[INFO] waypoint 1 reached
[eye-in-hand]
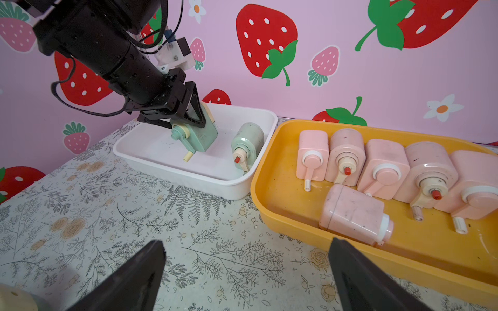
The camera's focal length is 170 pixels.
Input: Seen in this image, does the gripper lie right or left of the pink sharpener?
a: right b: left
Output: b
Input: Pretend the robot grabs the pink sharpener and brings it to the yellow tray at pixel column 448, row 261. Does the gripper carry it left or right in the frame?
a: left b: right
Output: b
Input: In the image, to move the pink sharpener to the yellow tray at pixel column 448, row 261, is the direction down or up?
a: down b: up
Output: a
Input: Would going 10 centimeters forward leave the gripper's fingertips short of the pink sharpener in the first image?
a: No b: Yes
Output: b
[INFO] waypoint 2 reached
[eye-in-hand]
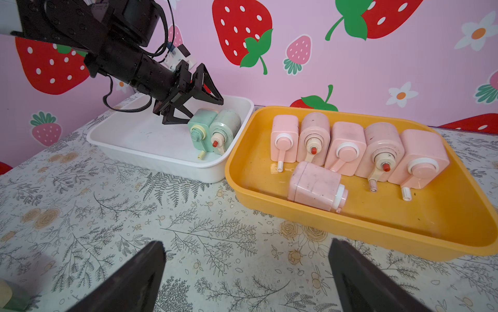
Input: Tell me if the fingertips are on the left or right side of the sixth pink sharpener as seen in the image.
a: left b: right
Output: a
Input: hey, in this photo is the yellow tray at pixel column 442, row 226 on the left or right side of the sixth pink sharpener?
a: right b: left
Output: a
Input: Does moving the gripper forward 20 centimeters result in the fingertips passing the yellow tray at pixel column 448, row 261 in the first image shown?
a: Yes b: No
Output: a
